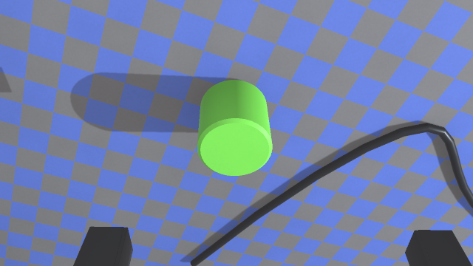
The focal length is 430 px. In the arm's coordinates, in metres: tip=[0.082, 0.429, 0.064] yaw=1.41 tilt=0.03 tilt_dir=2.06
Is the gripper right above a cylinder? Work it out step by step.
Cylinder: at (233, 128)
Going straight down, the gripper lands at: (259, 137)
Error right in the picture ≈ -0.010 m
Error up in the picture ≈ 0.003 m
Picture right, in the arm's axes = (cos(yaw), sin(yaw)) = (cos(1.41), sin(1.41)) = (0.160, 0.987)
Picture up, in the arm's axes = (-sin(yaw), cos(yaw)) = (-0.987, 0.160)
Move = error right × picture right + error up × picture up = -0.010 × (0.160, 0.987) + 0.003 × (-0.987, 0.160) = (-0.005, -0.009) m
New position = tip + move = (0.082, 0.429) + (-0.005, -0.009) = (0.077, 0.420) m
Distance to move = √((-0.005)² + (-0.009)²) = 0.010 m
Lined up (within 0.02 m)? 0.010 < 0.02, so yes
